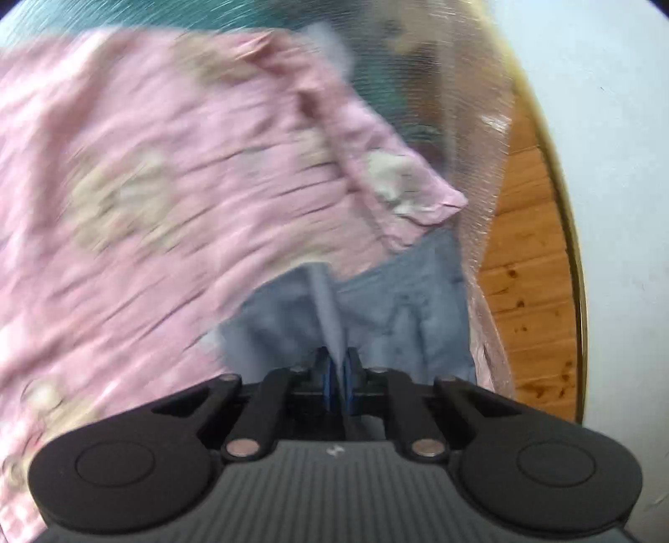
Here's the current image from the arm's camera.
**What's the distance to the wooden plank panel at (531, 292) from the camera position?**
The range from the camera to the wooden plank panel at (531, 292) is 47.1 cm.

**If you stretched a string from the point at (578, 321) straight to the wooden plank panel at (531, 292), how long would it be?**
The direct distance between the point at (578, 321) and the wooden plank panel at (531, 292) works out to 13.1 cm.

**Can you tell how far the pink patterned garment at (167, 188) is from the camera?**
The pink patterned garment at (167, 188) lies at roughly 14.3 cm from the camera.

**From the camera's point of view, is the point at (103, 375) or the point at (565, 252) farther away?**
Depth comparison of the point at (565, 252) and the point at (103, 375): the farther is the point at (565, 252).

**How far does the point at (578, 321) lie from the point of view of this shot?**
Along the camera's viewing axis, the point at (578, 321) is 45.6 cm out.

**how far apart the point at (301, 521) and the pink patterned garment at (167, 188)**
The point at (301, 521) and the pink patterned garment at (167, 188) are 16.1 cm apart.

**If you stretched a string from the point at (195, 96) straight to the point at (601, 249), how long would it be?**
The segment joining the point at (195, 96) and the point at (601, 249) has a length of 60.7 cm.

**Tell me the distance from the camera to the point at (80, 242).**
From the look of it, the point at (80, 242) is 10.1 cm from the camera.

